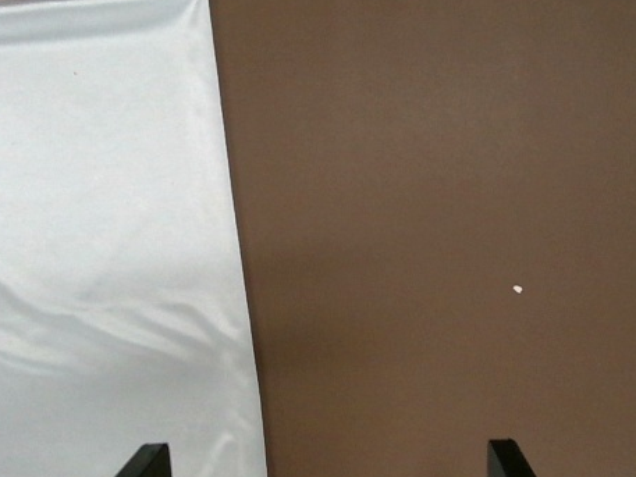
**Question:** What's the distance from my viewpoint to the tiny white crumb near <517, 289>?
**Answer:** 23.0 in.

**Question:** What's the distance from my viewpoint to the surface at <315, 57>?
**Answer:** 22.5 in.

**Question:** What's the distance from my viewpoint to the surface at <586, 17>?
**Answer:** 21.5 in.

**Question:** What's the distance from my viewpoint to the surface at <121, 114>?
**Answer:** 23.3 in.

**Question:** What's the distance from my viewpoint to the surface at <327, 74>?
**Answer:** 22.6 in.

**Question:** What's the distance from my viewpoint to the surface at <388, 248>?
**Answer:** 23.2 in.

